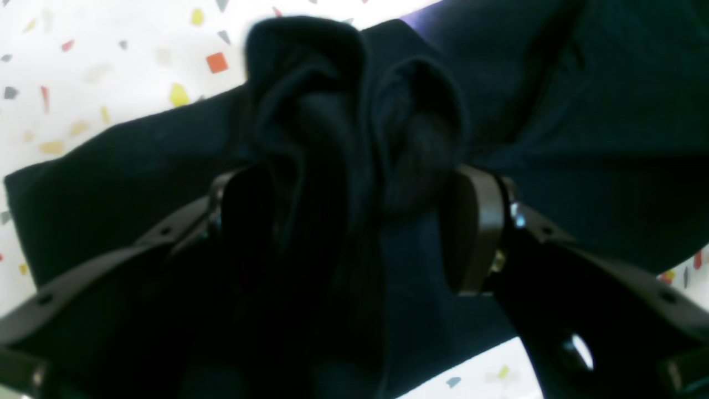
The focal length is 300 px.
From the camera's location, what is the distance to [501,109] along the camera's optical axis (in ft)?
0.488

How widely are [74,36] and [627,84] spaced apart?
0.278 metres

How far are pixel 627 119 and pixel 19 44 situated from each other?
0.999ft

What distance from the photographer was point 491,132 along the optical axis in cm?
14.9

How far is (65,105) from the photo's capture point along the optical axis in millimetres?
145

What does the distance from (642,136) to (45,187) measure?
0.280 metres

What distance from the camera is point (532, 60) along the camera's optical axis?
0.485ft

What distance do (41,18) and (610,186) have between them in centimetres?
29.7

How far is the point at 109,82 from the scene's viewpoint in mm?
147

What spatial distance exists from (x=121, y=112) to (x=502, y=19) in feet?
0.634

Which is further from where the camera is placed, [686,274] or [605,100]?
[686,274]

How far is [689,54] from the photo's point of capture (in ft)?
0.505

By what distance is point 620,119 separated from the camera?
0.499 ft

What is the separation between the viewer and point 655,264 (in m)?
0.162

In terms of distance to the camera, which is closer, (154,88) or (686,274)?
(154,88)

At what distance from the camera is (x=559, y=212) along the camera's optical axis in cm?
15.7

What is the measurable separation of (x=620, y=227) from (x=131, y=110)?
0.856 ft

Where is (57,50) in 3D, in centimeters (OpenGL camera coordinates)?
(-14.7, 7.4, -14.3)

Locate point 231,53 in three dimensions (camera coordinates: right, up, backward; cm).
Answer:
(-6.6, 7.6, -15.3)

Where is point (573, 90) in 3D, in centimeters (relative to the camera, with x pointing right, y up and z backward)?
(10.5, 5.6, -14.8)
